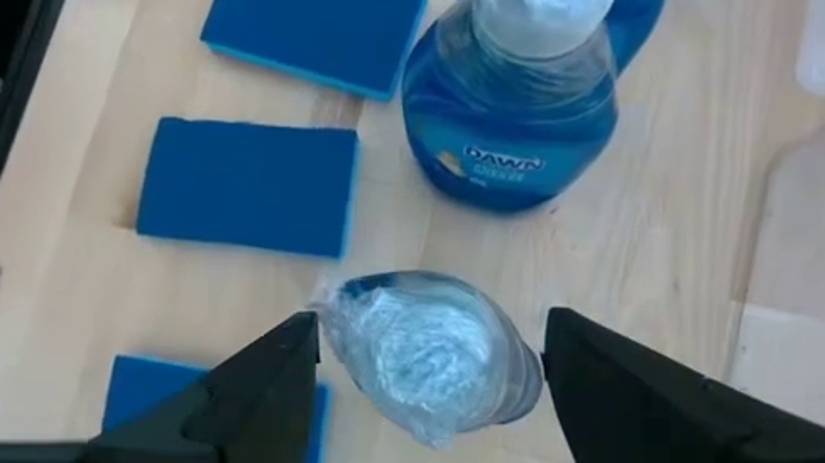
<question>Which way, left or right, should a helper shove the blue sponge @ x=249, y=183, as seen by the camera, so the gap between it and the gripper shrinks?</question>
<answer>right</answer>
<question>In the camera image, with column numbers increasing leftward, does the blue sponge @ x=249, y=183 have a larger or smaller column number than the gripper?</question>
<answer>larger</answer>
